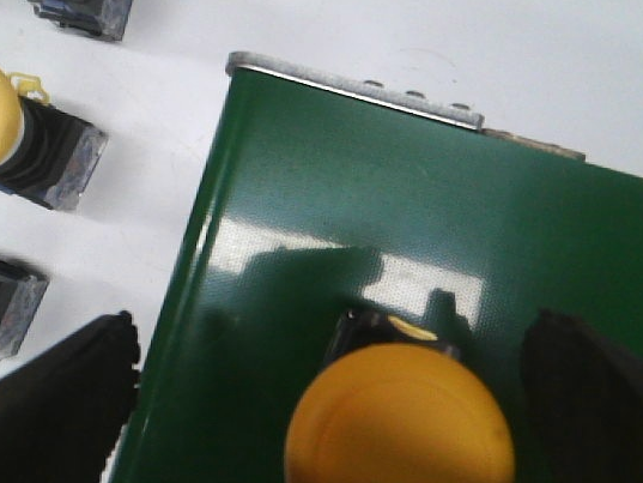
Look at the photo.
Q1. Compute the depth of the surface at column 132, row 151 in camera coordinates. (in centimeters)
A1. 24.9 cm

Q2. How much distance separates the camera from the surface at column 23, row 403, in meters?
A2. 0.076 m

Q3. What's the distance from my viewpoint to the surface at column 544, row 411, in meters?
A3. 0.101 m

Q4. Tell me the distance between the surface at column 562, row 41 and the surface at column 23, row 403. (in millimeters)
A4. 247 mm

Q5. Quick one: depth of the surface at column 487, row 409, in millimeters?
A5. 109 mm

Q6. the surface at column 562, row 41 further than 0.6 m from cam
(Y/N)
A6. N

